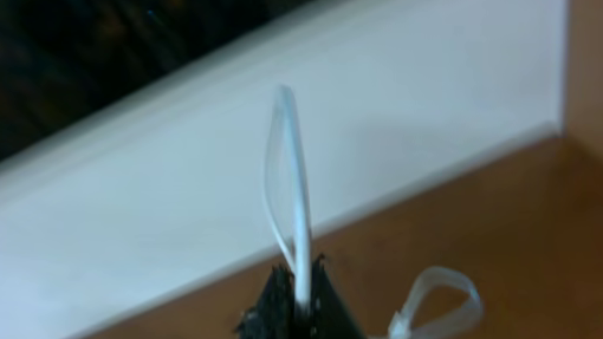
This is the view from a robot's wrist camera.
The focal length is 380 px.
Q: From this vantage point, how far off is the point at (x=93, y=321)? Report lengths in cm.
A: Estimated at 76.6 cm.
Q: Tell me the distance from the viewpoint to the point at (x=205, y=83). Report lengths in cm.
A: I'd estimate 52.2 cm.
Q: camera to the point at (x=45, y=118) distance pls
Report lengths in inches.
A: Depth: 47.1 in.
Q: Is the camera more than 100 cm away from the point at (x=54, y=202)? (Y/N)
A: N
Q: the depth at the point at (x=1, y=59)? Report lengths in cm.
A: It's 107.5 cm away.
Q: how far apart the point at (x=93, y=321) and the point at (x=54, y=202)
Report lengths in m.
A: Approximately 0.326 m.
